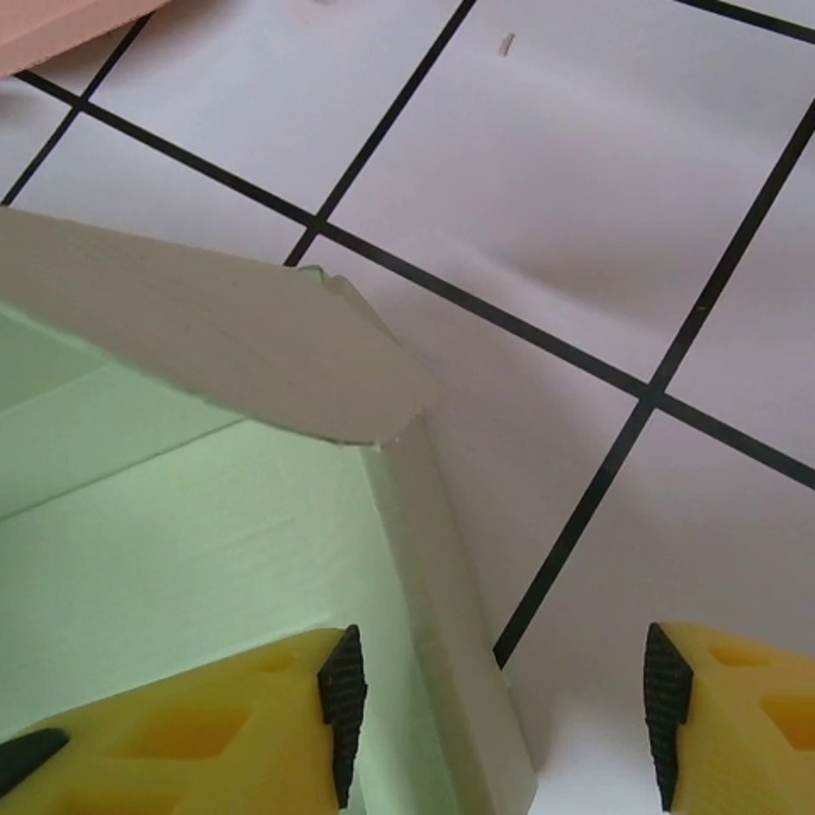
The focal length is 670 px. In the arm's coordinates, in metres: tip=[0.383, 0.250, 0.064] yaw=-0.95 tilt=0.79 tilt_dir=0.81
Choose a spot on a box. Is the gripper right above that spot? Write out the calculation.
Box: at (146, 530)
Going straight down, the gripper lands at: (547, 651)
Gap right in the image: about -0.098 m
Gap up in the image: about 0.030 m
Image right, in the arm's axes = (cos(yaw), sin(yaw)) = (cos(-0.95), sin(-0.95)) = (0.582, -0.813)
Image up, in the arm's axes = (-sin(yaw), cos(yaw)) = (0.813, 0.582)
Move = gap right * image right + gap up * image up = -0.098 * (0.582, -0.813) + 0.030 * (0.813, 0.582) = (-0.033, 0.097) m
New position = tip + move = (0.383, 0.250) + (-0.033, 0.097) = (0.350, 0.347) m
Distance to move = sqrt((-0.033)^2 + 0.097^2) = 0.102 m
Lined up (within 0.02 m)? 0.102 >= 0.02, so no
